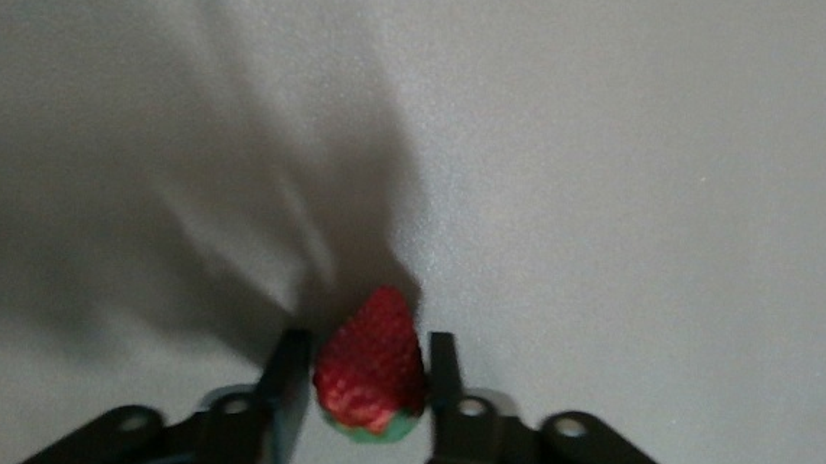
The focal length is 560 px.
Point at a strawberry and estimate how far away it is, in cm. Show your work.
Position in the image: (369, 377)
Edge pixels: (354, 315), (384, 442)
Span in the image = √((384 - 354)² + (442 - 315)²) = 130 px
Real span ≈ 3.1 cm
Distance from the camera = focal length × real span / span in the image = 560 × 3.1 / 130 = 13.4 cm
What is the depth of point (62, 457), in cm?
9.9
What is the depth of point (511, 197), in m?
0.158
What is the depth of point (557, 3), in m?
0.141
